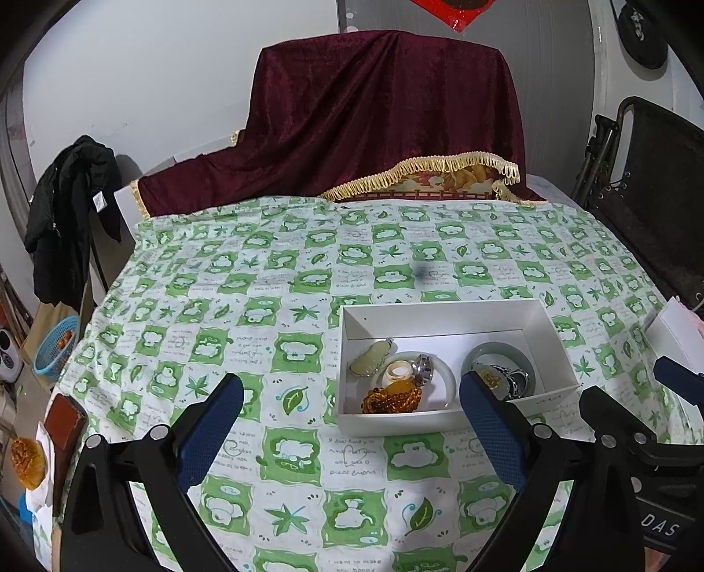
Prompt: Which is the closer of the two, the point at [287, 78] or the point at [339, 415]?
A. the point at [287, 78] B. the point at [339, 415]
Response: B. the point at [339, 415]

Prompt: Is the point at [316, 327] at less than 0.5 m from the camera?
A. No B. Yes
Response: B. Yes

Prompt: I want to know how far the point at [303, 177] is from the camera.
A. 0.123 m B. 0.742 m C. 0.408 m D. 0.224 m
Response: C. 0.408 m

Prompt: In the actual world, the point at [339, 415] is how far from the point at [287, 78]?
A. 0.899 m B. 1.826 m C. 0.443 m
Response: C. 0.443 m

